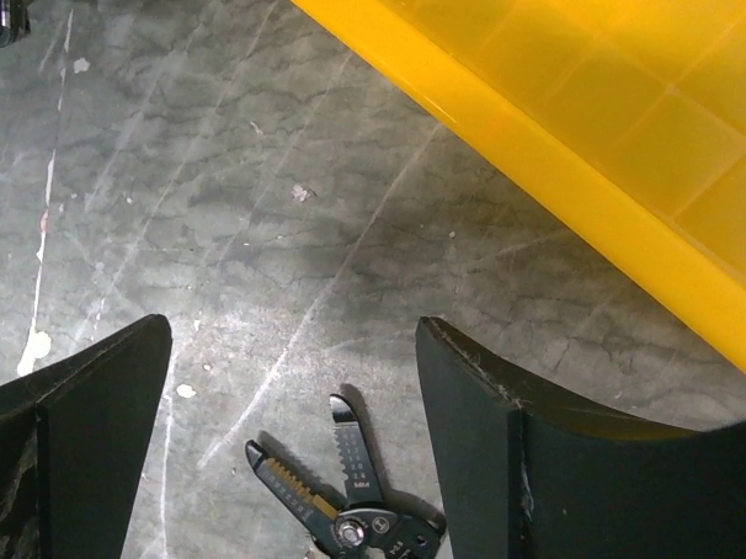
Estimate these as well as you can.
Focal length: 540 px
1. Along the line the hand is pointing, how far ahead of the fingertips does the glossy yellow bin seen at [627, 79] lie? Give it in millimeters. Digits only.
59
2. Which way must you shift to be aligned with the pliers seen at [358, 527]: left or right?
right
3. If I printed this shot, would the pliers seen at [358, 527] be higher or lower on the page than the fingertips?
lower
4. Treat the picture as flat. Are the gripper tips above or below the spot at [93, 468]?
above
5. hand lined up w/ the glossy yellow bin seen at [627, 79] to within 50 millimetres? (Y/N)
N
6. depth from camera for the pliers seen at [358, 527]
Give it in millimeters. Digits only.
190
